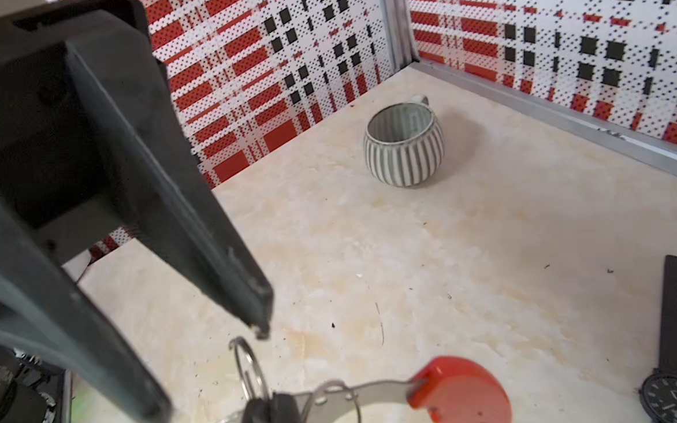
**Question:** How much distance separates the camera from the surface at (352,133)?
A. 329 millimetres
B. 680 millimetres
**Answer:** B

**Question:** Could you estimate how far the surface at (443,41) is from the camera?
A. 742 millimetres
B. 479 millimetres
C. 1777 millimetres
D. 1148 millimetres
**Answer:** A

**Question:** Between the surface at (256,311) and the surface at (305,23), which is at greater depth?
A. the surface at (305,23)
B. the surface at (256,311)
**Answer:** A

